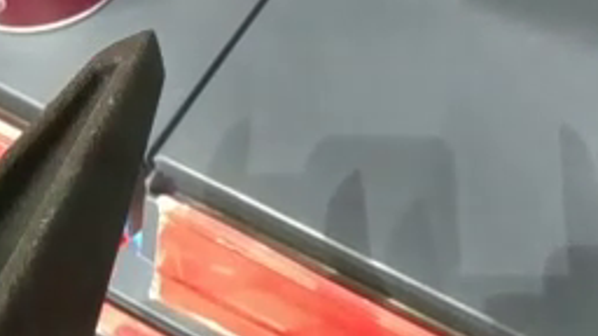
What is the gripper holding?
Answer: Nothing that can be seen
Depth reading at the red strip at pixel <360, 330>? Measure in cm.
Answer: It's roughly 24 centimeters from the lens.
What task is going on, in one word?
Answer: Unclear
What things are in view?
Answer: Dark finger, grey surface, reddish strips, dark red rounded thing
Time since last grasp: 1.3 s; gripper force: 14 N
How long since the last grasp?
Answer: The last grasp was 1.3 s ago.
